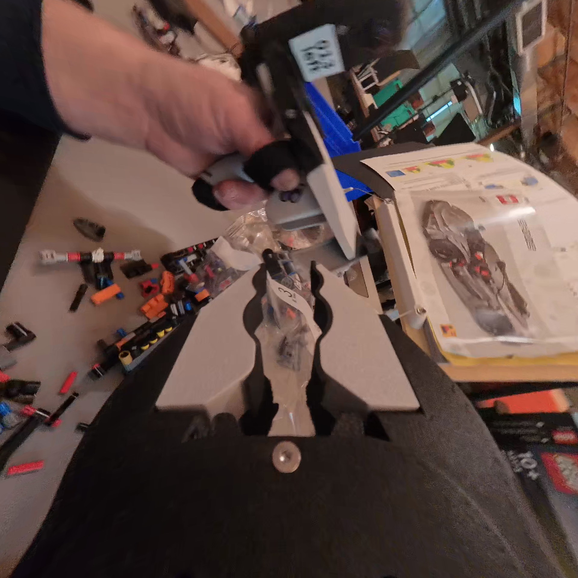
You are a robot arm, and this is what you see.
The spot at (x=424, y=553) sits 38 mm from the camera.
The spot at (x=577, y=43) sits 3823 mm from the camera.
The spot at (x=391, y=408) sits 63 mm from the camera.
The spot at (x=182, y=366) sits 72 mm from the camera.
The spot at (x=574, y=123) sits 4721 mm from the camera.
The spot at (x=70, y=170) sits 236 mm from the camera.
